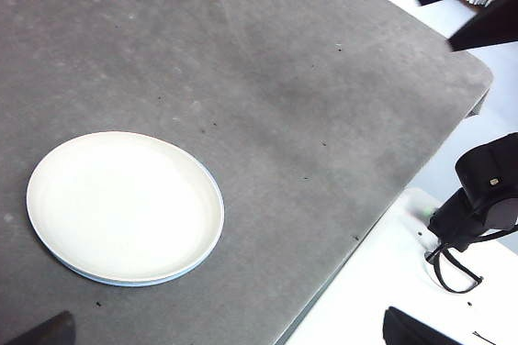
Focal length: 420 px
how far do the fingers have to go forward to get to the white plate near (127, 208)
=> 345 millimetres
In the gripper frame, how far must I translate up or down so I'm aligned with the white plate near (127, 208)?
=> 83 millimetres down
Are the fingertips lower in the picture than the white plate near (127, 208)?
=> Yes
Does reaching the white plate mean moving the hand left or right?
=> Left
